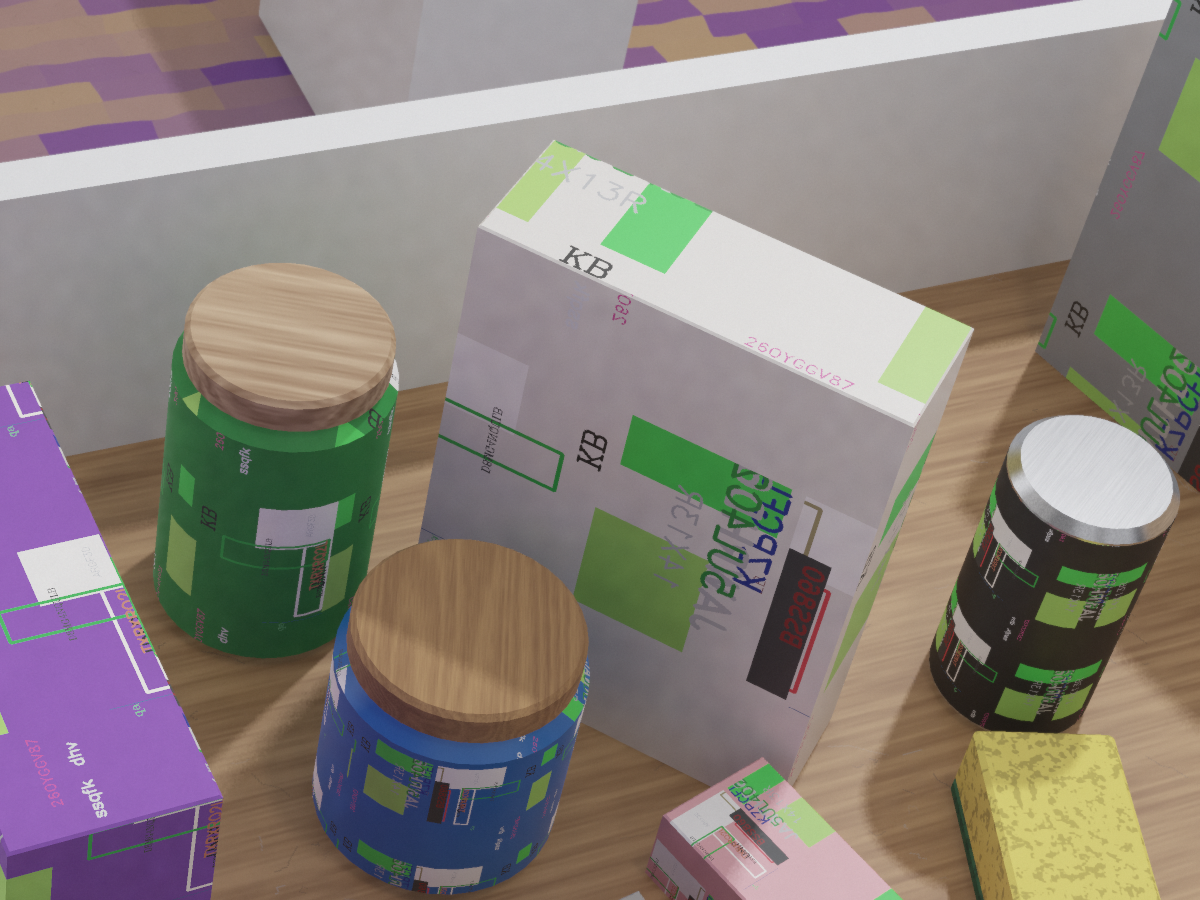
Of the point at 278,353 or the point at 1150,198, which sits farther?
the point at 1150,198

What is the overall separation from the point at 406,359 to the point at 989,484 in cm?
25.5

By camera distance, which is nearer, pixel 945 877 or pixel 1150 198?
pixel 945 877

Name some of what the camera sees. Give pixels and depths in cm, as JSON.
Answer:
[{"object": "can", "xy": [1052, 574], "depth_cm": 102.0}]

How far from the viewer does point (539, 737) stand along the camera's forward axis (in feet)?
3.085

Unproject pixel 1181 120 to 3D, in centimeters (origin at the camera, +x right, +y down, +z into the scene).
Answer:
(23.8, -13.5, 113.6)

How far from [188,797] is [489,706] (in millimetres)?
204

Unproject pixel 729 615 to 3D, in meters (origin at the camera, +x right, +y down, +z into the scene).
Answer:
(0.046, 0.059, 0.985)

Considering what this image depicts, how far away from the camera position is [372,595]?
94.9 cm

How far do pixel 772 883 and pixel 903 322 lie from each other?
0.671 feet

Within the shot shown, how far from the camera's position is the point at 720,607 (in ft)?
3.229

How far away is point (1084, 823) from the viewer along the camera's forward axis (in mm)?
1018

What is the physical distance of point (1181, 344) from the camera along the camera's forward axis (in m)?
1.183

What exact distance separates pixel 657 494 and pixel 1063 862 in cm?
20.3

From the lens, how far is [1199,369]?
3.871ft

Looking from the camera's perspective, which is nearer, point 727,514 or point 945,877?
point 727,514

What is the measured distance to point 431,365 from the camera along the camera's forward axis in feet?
3.816

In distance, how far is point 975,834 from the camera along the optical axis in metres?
1.034
